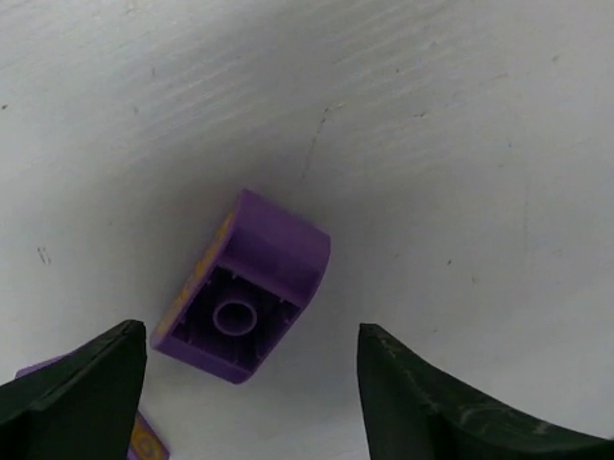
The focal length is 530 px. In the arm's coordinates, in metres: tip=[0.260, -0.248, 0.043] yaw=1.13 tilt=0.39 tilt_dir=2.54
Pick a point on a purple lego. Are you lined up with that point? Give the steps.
Purple lego: pixel (256, 277)
Where the gripper would land: (248, 315)
Gap right in the image ≈ 0.002 m
Gap up in the image ≈ 0.014 m
Image right, in the arm's axes = (cos(yaw), sin(yaw)) = (cos(1.13), sin(1.13)) = (0.427, 0.904)
Image up, in the arm's axes = (-sin(yaw), cos(yaw)) = (-0.904, 0.427)
Move = gap right × image right + gap up × image up = 0.002 × (0.427, 0.904) + 0.014 × (-0.904, 0.427) = (-0.012, 0.008) m
Target = tip + move = (0.260, -0.248) + (-0.012, 0.008) = (0.248, -0.240) m
Distance to move = √((-0.012)² + 0.008²) = 0.014 m
Lined up (within 0.02 m)? 0.014 < 0.02, so yes
